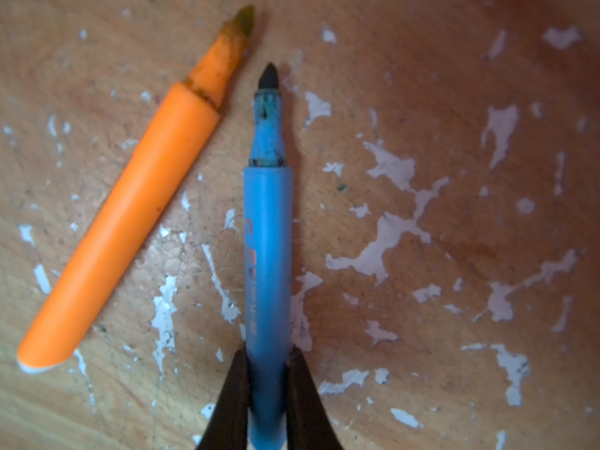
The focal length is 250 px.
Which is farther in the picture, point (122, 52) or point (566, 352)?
point (566, 352)

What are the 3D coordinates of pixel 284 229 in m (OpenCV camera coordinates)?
(-0.005, 0.001, 0.076)

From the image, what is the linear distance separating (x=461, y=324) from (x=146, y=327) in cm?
12.1

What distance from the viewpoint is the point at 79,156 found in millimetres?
72

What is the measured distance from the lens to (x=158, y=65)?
70 millimetres

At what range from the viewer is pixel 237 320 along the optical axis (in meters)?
0.093

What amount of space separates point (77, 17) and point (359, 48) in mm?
84

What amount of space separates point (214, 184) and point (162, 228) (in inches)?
0.91

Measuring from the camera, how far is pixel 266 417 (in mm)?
85

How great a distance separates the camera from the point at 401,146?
0.088 metres

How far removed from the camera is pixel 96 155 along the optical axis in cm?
7.3

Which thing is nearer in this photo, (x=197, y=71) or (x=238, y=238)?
(x=197, y=71)

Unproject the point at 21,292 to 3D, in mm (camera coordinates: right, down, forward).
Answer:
(-100, 23, 79)

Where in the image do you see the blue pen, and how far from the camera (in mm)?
[267, 253], 75 mm

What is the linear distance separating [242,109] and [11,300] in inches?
4.10

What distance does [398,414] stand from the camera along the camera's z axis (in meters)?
0.114

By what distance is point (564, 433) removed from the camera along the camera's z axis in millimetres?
129
